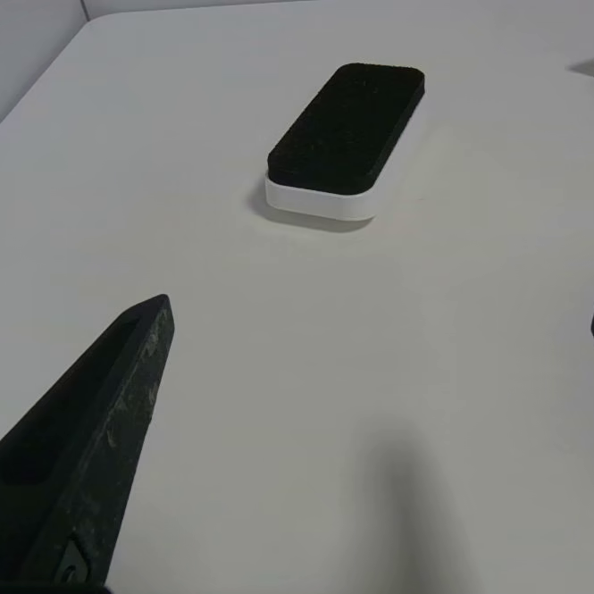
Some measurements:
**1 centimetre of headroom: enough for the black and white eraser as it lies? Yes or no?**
No.

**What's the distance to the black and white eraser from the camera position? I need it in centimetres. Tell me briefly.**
Roughly 28.1 centimetres.

